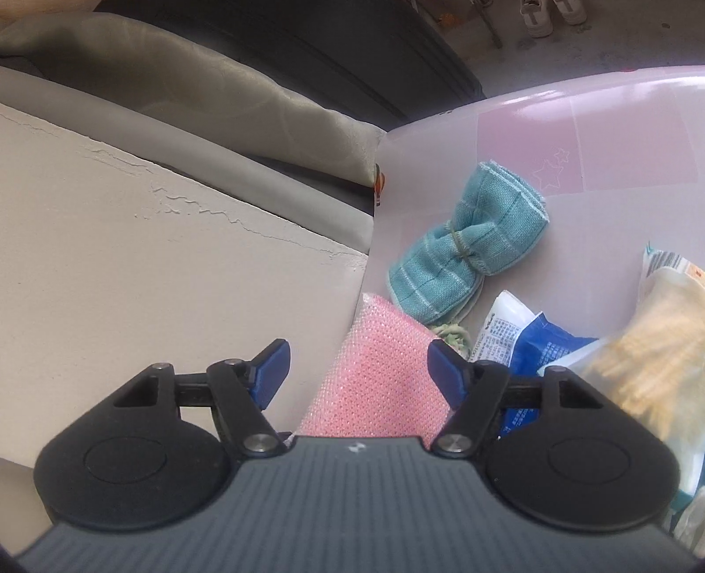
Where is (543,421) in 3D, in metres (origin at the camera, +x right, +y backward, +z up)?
(0.040, -0.059, -0.033)

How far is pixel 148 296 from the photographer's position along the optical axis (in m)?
0.224

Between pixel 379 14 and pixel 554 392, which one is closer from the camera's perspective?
pixel 554 392

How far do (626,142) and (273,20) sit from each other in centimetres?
43.8

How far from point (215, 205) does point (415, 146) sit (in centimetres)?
22.6

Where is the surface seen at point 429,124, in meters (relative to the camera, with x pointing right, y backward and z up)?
(0.082, -0.349, 0.169)

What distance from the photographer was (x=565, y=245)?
0.209 meters

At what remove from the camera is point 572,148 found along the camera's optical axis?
213 mm

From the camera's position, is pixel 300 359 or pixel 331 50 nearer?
pixel 300 359

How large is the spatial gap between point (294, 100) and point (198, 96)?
0.096 meters

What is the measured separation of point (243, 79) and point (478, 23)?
3.425 feet

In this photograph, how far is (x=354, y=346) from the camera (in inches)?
7.33

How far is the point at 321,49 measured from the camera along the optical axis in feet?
1.325

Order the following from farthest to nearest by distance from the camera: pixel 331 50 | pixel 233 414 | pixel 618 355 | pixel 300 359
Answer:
pixel 331 50 → pixel 300 359 → pixel 618 355 → pixel 233 414

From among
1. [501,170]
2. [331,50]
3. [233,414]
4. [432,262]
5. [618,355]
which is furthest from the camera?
[331,50]

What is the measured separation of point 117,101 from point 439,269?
321 millimetres

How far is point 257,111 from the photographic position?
0.265 meters

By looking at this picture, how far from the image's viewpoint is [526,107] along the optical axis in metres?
0.252

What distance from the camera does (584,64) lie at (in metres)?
0.584

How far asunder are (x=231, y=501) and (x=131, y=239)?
240 millimetres

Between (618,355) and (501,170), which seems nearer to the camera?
(618,355)

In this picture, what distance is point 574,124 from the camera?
0.212 m

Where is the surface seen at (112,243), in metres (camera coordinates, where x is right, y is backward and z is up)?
(-0.190, -0.202, 0.021)
